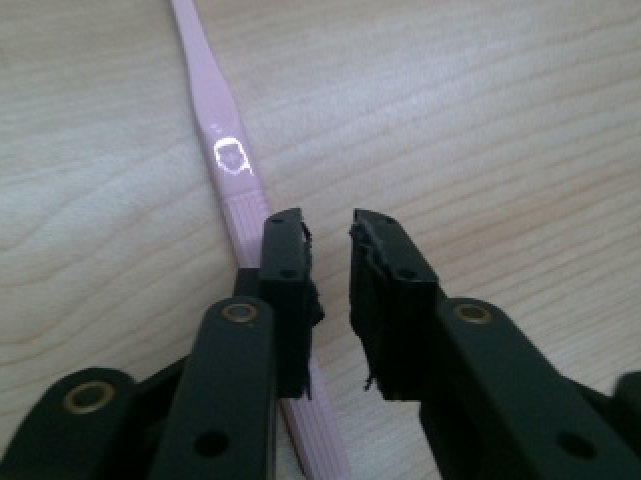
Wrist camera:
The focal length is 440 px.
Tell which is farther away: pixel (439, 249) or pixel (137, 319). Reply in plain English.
Of pixel (439, 249) and pixel (137, 319), the one sitting further away is pixel (439, 249).
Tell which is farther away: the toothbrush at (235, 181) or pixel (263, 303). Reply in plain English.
Of the toothbrush at (235, 181) and pixel (263, 303), the one sitting further away is the toothbrush at (235, 181).
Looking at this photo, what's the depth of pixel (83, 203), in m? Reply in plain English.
Pixel (83, 203) lies at roughly 0.111 meters from the camera.
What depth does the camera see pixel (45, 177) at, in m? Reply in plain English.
Along the camera's viewing axis, pixel (45, 177) is 0.109 meters out.
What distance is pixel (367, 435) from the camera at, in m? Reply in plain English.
Pixel (367, 435) is at a depth of 0.127 meters.
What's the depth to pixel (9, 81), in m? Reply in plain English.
From the viewpoint of this photo, pixel (9, 81) is 0.108 meters away.
